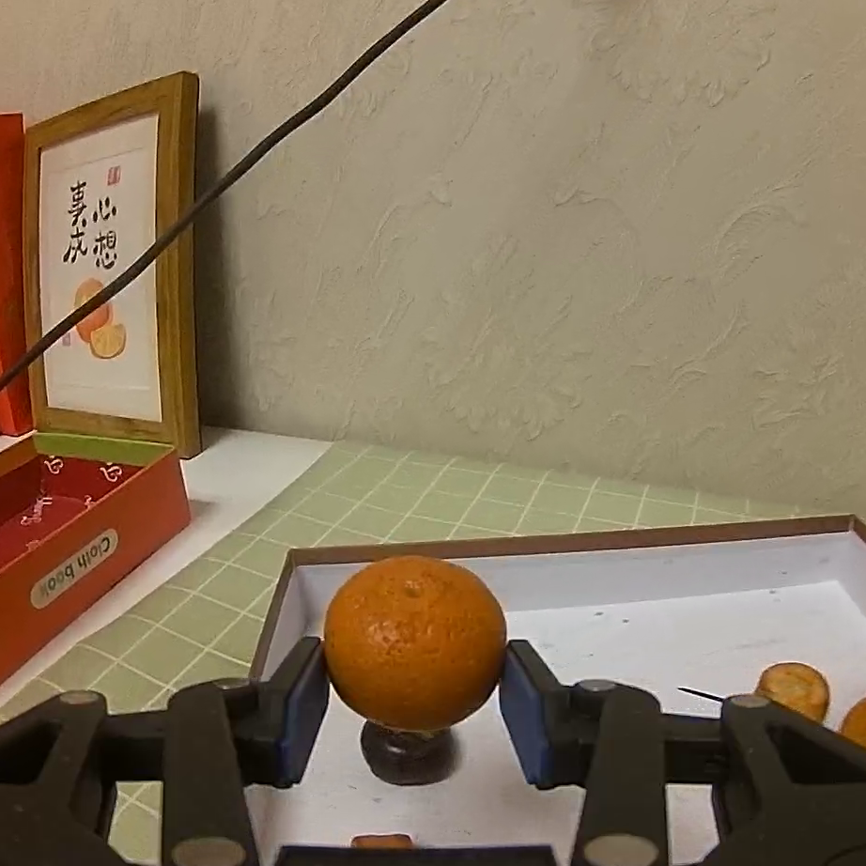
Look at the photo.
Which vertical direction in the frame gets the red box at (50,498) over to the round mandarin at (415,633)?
down
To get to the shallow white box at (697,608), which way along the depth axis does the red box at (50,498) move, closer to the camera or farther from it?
closer
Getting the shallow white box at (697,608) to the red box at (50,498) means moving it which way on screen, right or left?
left
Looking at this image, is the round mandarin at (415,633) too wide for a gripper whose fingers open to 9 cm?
no
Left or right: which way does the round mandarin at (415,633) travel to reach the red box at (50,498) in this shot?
left
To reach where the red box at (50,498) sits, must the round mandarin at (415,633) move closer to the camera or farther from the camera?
farther
